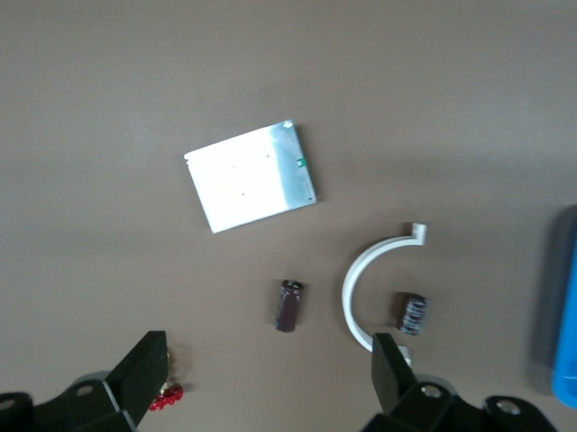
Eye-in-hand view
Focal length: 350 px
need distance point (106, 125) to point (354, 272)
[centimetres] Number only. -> 36.4
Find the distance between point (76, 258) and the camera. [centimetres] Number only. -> 47.7
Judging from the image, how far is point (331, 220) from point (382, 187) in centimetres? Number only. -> 7.6
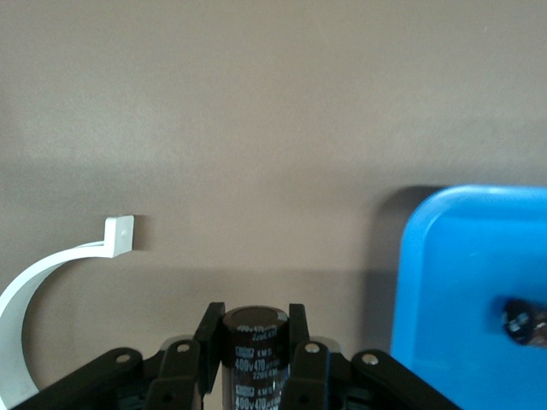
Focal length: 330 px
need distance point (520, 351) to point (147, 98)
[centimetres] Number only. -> 31.7
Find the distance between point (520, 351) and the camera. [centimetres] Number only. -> 23.8
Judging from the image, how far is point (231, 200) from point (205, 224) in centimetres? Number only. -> 2.5
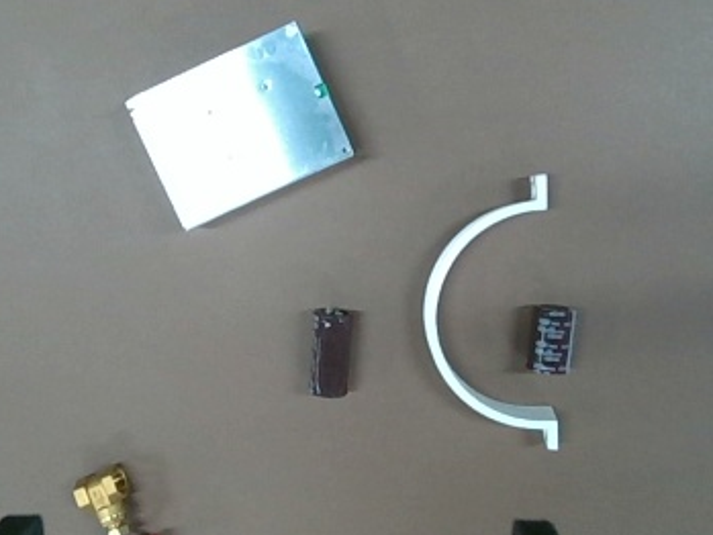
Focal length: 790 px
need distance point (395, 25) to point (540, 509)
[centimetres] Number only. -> 37.9
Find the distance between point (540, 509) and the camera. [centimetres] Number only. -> 61.2
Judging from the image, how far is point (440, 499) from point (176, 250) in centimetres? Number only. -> 27.7
